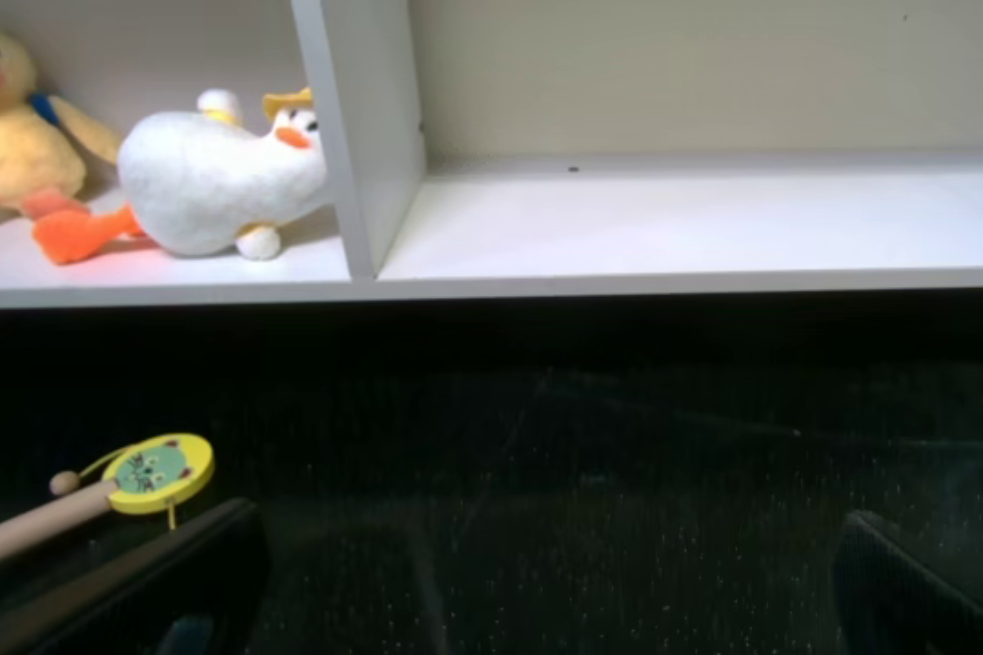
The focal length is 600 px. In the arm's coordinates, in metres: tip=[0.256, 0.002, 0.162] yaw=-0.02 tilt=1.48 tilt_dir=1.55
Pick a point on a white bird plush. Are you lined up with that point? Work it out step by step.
White bird plush: at (219, 182)
Going straight down, the gripper lands: below the image
Error right in the image ≈ -0.179 m
Error up in the image ≈ 0.233 m
Image right, in the arm's axes = (cos(yaw), sin(yaw)) = (cos(-0.02), sin(-0.02)) = (1.000, -0.020)
Image up, in the arm's axes = (-sin(yaw), cos(yaw)) = (0.020, 1.000)
Move = error right × image right + error up × image up = -0.179 × (1.000, -0.020) + 0.233 × (0.020, 1.000) = (-0.174, 0.237) m
Target = tip + move = (0.256, 0.002) + (-0.174, 0.237) = (0.082, 0.239) m
Distance to move = √((-0.174)² + 0.237²) = 0.294 m
Lined up (within 0.02 m)? 0.294 ≥ 0.02, so no
